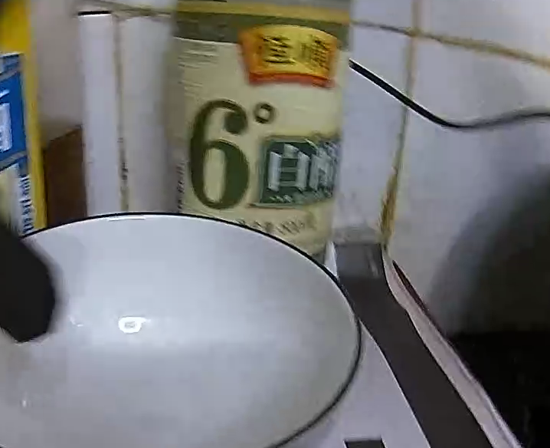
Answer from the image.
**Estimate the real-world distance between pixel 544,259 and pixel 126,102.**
Around 0.296 metres.

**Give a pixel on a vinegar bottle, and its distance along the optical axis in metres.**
260,109, 0.191 metres

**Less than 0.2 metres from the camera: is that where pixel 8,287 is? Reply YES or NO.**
YES.

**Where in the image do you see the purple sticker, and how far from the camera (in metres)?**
I can't tell, because I don't see any purple sticker.

